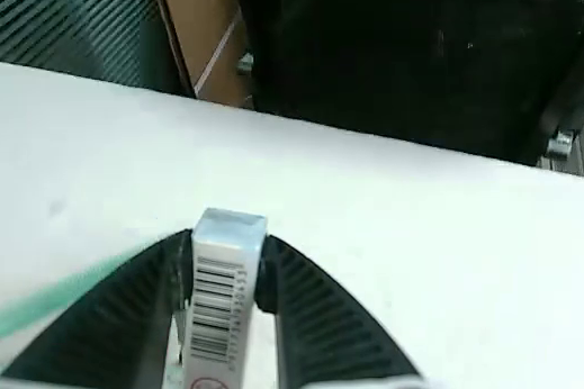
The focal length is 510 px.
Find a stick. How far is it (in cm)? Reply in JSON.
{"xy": [216, 324], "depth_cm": 13.5}
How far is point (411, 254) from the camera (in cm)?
47.1
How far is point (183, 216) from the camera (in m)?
0.523
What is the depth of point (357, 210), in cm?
51.2
